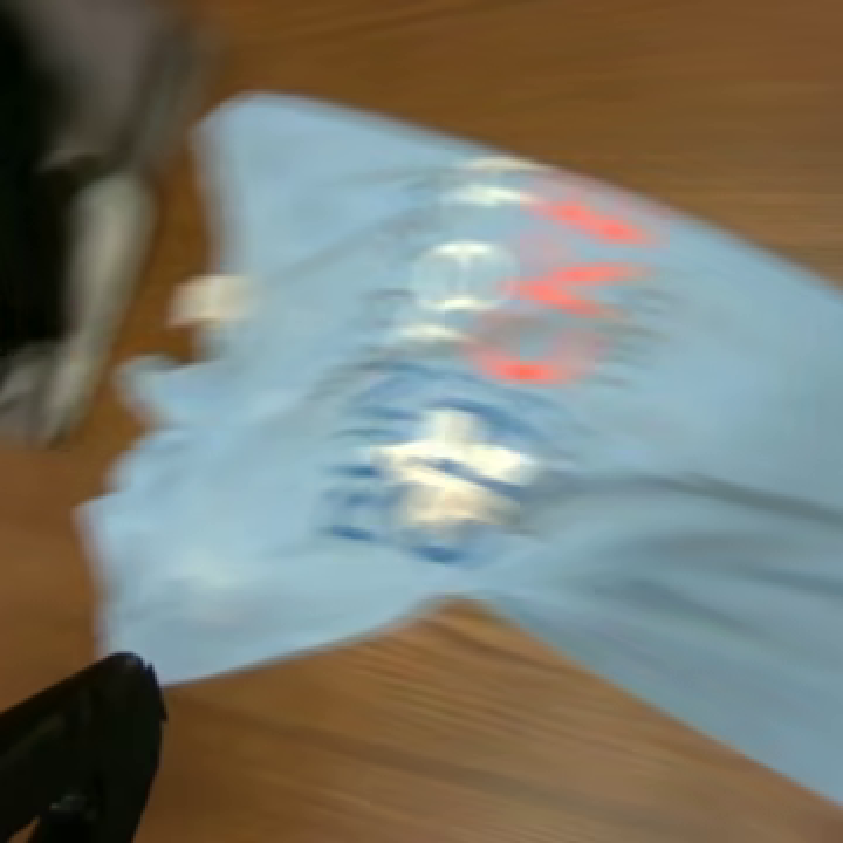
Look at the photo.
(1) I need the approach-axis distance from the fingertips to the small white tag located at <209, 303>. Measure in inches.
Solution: 14.8 inches more.
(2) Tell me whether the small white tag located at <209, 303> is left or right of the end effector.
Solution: Left!
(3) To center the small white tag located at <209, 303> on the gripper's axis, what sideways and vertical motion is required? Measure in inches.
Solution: The gripper should go 7.4 inches to the left and 2.2 inches down.
